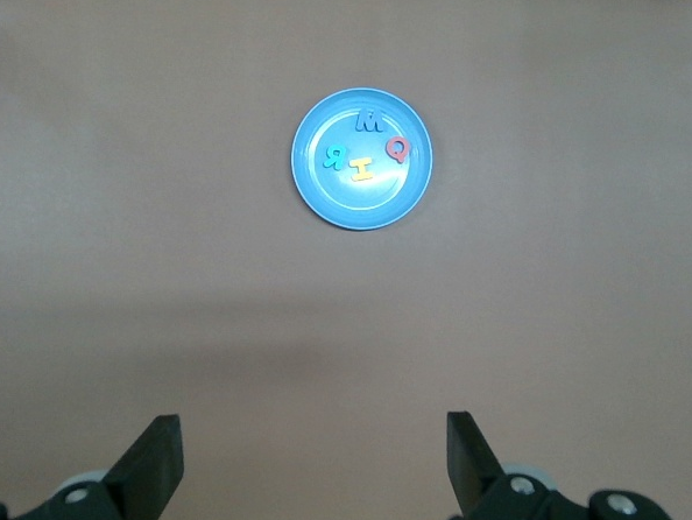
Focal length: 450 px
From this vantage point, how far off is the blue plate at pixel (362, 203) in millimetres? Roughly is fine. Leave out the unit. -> 649
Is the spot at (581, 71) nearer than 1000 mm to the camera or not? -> yes
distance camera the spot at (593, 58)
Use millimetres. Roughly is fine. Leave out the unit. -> 643
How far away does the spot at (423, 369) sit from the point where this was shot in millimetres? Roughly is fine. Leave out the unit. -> 668
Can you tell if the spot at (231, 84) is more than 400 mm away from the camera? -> yes
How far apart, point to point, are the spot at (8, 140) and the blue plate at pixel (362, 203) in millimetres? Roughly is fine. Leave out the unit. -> 522
